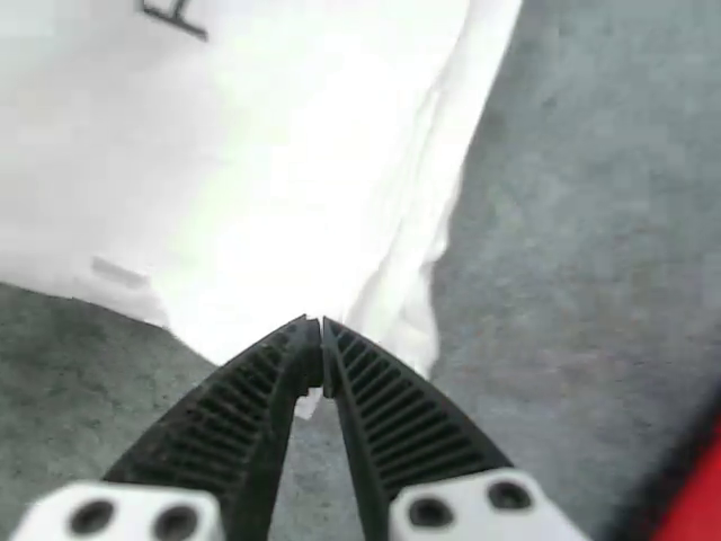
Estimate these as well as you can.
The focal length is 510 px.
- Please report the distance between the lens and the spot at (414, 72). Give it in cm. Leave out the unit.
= 16.9
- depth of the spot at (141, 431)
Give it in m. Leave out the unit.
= 0.186
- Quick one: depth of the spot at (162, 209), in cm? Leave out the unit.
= 17.1
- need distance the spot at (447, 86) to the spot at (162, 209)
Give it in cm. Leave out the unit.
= 10.3
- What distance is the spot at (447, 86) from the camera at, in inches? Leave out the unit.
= 6.7
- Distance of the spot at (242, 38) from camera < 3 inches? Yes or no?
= no
